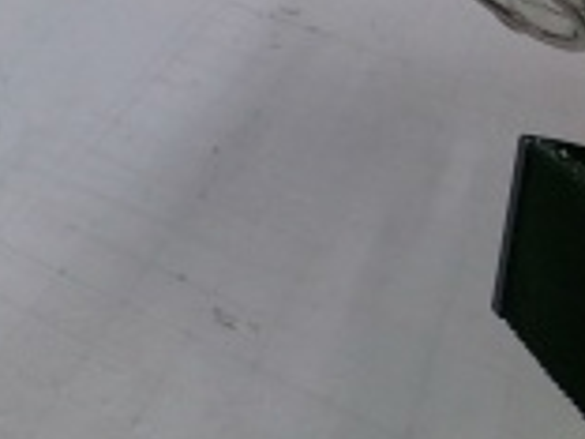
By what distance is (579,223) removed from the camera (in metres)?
0.095

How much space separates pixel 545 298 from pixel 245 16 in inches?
12.91

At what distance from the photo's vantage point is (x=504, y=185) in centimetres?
35.3

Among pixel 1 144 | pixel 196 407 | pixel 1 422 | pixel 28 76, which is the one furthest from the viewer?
pixel 28 76

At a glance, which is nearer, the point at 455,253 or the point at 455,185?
the point at 455,253

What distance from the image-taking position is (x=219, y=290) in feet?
0.923

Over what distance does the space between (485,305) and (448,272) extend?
0.017 metres

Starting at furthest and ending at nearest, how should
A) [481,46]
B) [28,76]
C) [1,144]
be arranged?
[481,46], [28,76], [1,144]

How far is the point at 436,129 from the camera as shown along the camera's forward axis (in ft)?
1.219

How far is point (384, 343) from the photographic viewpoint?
0.283 m

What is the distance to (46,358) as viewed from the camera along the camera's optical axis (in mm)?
248

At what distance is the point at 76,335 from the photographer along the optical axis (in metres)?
0.256

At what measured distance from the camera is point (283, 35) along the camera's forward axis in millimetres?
402

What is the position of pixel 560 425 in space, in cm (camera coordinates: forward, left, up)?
(27.6, -7.8, -6.1)

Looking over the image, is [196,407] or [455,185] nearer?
[196,407]

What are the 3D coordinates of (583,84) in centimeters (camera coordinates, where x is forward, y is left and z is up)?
(42.1, -13.5, 6.6)

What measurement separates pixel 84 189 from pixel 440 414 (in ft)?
0.469

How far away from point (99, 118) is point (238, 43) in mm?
90

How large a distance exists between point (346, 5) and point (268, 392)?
0.793ft

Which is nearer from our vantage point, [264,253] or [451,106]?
[264,253]

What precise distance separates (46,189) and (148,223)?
1.61 inches

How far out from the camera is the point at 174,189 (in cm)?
31.1

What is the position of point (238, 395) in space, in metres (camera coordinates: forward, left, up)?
(0.255, 0.018, -0.053)
